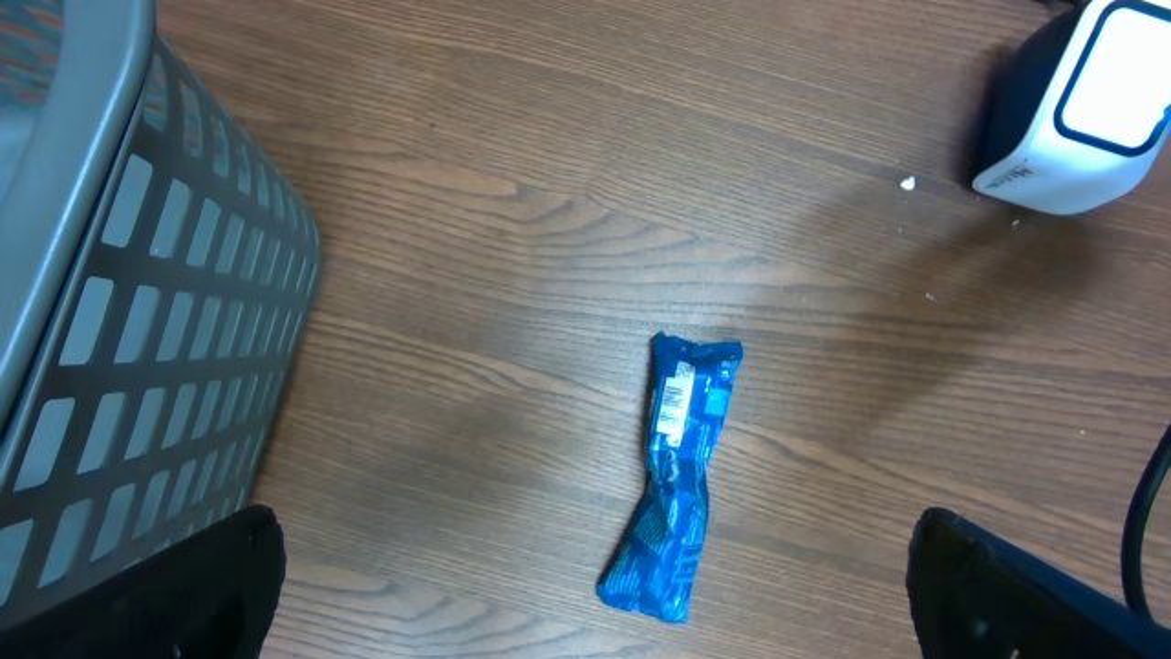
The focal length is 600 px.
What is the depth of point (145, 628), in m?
0.068
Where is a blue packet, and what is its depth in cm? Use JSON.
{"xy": [648, 577], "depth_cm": 38.2}
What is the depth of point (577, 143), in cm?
42.1
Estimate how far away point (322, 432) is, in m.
0.398
